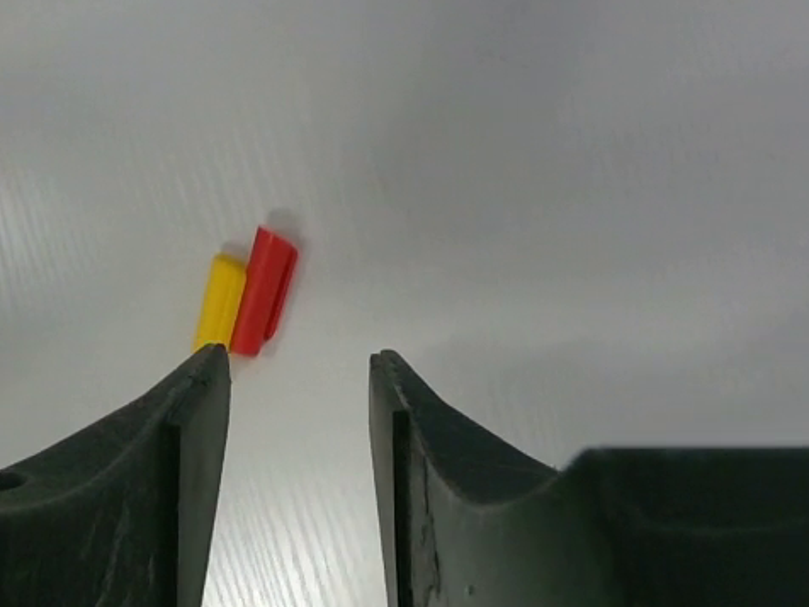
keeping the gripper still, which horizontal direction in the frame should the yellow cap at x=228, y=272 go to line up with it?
Right
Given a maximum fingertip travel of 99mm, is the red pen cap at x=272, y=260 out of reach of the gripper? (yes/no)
No
